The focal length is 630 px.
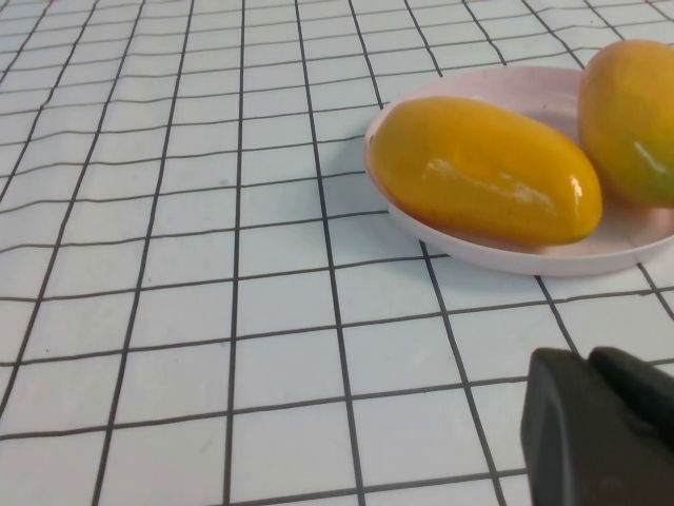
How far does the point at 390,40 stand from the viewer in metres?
0.509

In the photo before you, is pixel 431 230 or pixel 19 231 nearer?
pixel 431 230

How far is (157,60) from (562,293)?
0.377 m

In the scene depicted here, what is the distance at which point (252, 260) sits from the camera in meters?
0.324

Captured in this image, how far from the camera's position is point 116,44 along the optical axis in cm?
54.6

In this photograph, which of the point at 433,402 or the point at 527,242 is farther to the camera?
the point at 527,242

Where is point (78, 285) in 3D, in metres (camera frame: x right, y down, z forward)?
(-0.128, 0.012, 0.321)

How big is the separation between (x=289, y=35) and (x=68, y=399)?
369 mm

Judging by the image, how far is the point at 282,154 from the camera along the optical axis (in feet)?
1.305

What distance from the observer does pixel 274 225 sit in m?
0.345

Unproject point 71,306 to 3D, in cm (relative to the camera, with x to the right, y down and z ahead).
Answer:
(-12.7, 2.2, 31.0)

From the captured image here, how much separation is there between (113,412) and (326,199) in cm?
16.1

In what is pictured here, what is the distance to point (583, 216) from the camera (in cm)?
27.8

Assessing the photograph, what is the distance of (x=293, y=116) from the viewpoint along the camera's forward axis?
43.2 centimetres

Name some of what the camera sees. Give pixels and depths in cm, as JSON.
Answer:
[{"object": "pink plate", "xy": [526, 254], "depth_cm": 28.2}]

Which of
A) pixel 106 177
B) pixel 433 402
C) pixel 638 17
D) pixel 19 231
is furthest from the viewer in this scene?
pixel 638 17

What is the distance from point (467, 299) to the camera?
0.292 meters

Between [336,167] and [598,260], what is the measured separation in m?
0.161
